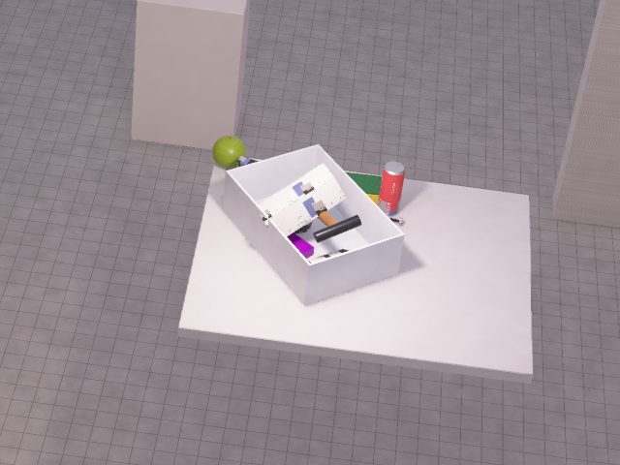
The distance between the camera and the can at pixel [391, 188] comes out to 4.20 m.
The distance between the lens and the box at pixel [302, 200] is 4.02 m.
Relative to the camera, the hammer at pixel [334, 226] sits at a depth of 3.97 m.
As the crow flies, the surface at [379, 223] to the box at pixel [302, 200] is 0.20 m.
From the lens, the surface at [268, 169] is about 4.20 m away.
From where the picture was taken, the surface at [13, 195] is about 5.31 m away.
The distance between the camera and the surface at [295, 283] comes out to 3.98 m.
